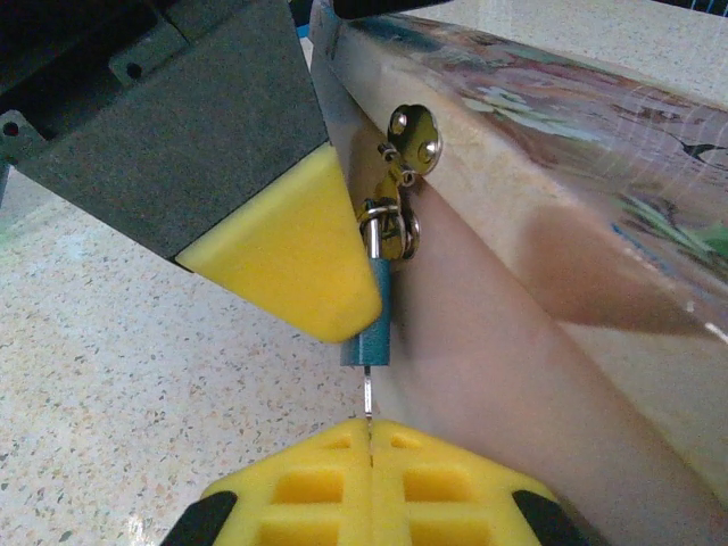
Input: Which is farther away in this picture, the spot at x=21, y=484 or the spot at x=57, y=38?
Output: the spot at x=21, y=484
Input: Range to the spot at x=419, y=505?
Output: 6.1cm
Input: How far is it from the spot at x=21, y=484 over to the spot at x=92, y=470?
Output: 3.4cm
